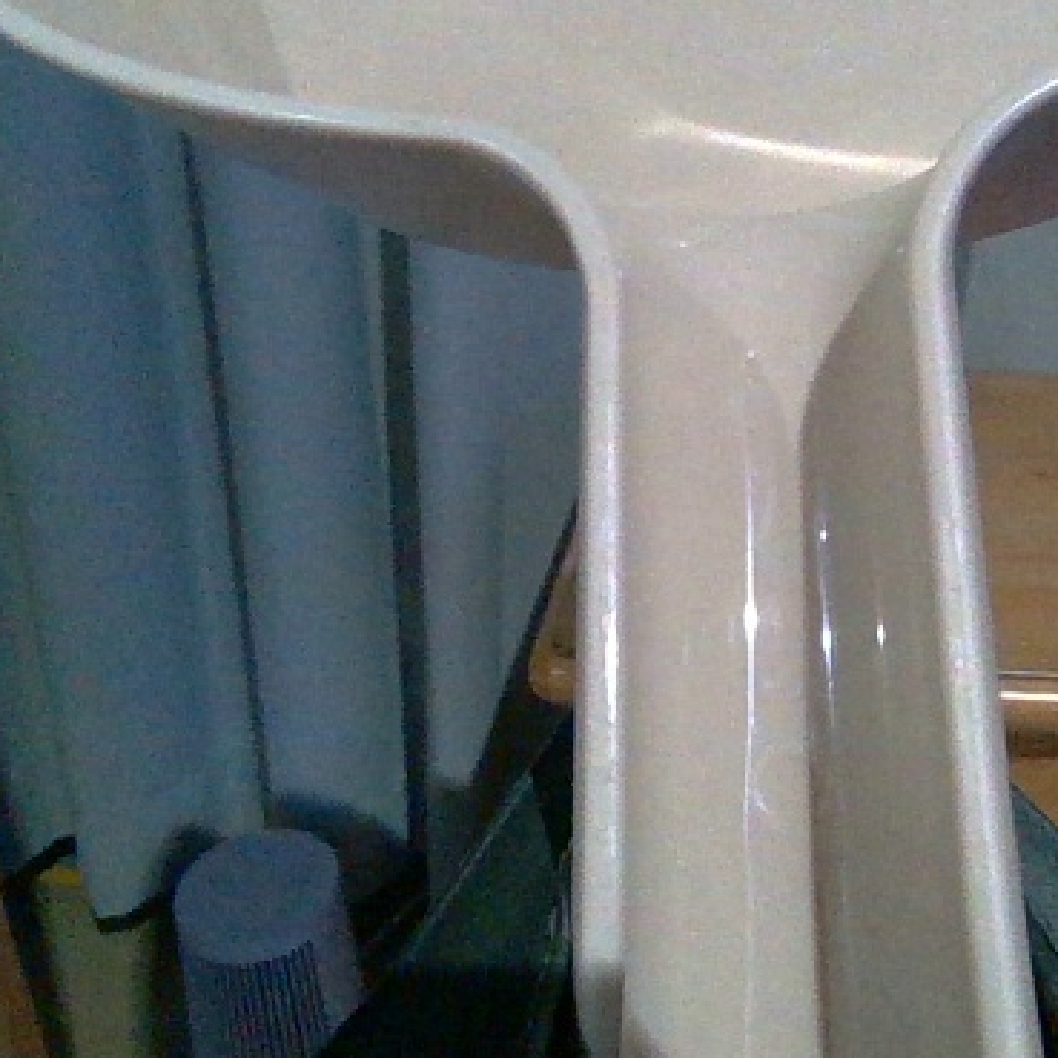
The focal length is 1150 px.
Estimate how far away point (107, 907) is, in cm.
94.5
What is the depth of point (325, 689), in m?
0.86
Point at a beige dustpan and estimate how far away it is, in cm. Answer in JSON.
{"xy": [683, 27], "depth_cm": 17.3}
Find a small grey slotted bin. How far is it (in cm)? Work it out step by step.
Position in the image: (268, 970)
Edges: (185, 994), (359, 972)
Size in pixels = √((359 - 185)² + (994 - 972)²) = 175 px
True size ≈ 11.9 cm
Distance from the camera = focal length · true size / size in pixels = 1150 · 11.9 / 175 = 78.2 cm
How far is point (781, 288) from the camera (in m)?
0.11
